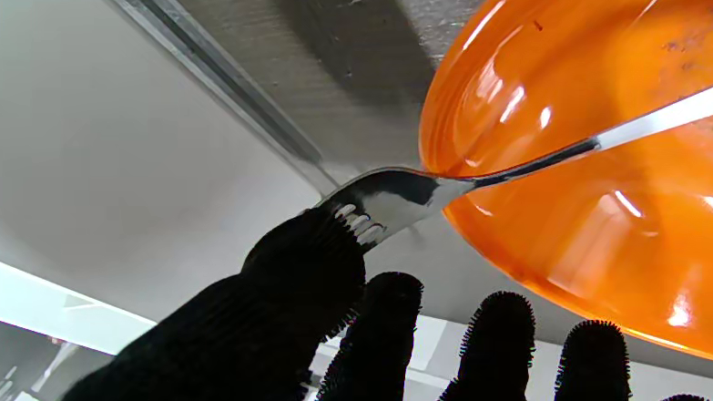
camera depth of the spot at (405, 67): 0.174 m
spatial distance the spot at (405, 67) to the spot at (97, 120): 0.096 m
the spot at (710, 75) depth: 0.117 m
